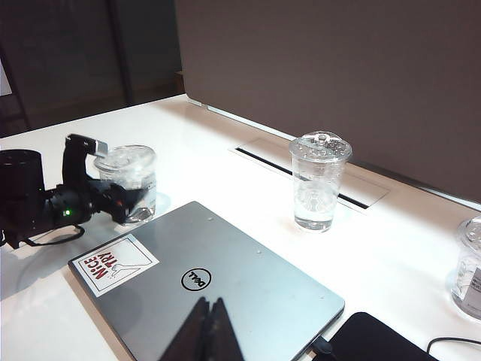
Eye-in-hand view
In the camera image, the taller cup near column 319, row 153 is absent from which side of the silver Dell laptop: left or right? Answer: Left
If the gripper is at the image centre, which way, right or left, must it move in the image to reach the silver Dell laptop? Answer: Left
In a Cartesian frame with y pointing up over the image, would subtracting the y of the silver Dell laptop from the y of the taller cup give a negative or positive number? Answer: Positive
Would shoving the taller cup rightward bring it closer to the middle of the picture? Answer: No
